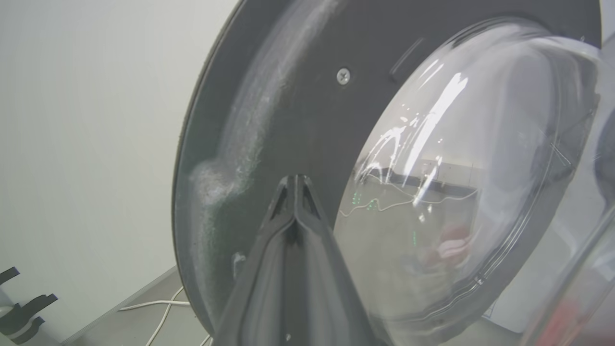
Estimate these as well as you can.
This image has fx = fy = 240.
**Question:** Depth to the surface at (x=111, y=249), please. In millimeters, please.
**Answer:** 501 millimeters from the camera.

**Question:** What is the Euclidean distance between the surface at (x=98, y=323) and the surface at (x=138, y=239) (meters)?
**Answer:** Somewhere around 0.236 meters.

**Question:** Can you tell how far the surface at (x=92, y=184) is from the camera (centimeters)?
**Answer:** The camera is 44.6 centimeters from the surface at (x=92, y=184).

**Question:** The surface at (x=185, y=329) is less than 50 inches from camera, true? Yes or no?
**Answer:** yes

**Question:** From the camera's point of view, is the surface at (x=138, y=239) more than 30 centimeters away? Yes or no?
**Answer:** yes

